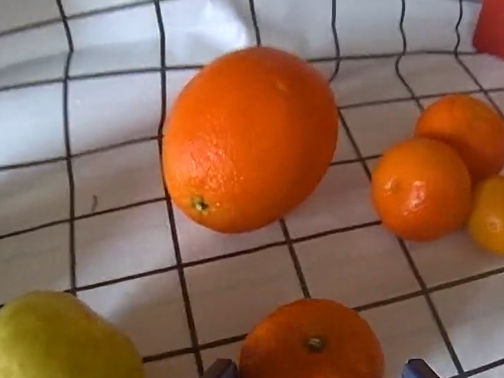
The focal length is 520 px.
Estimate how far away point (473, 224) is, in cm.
21.2
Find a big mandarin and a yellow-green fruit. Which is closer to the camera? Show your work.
Big mandarin: pixel (253, 131), depth: about 17.9 cm
Yellow-green fruit: pixel (45, 345), depth: about 12.8 cm
Comparison: 12.8 < 17.9
Closer: yellow-green fruit
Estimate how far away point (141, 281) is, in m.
0.206
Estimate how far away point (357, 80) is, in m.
0.282
